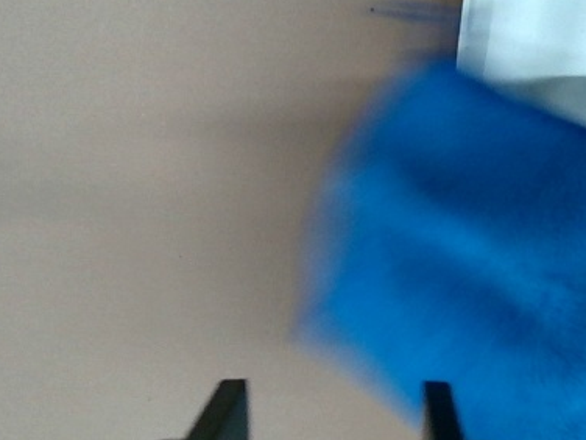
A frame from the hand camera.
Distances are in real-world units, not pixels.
Euclidean the spot at pixel [187, 183]–the spot at pixel [253, 113]: 1.9 in
nearest to cam (the spot at pixel [103, 13]|the spot at pixel [117, 286]): the spot at pixel [103, 13]
camera range to the spot at pixel [187, 183]: 11.8 in
the spot at pixel [342, 251] depth from viewpoint: 10.7 in
lens-to-spot at pixel [582, 418] distance: 7.9 in
camera range to the spot at pixel [181, 52]: 10.7 in
